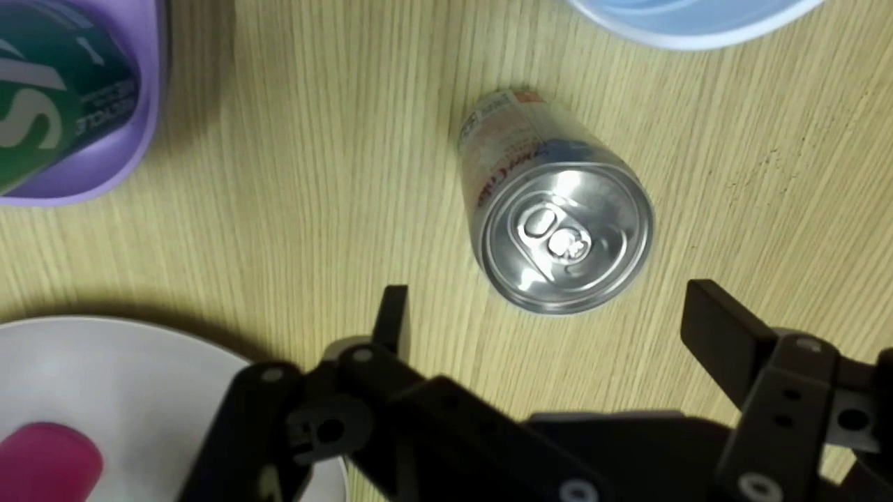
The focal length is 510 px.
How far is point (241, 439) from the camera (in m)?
0.09
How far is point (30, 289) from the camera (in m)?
0.27
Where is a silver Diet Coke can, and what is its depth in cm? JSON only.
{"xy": [559, 222], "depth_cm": 15.1}
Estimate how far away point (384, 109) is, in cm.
23.8
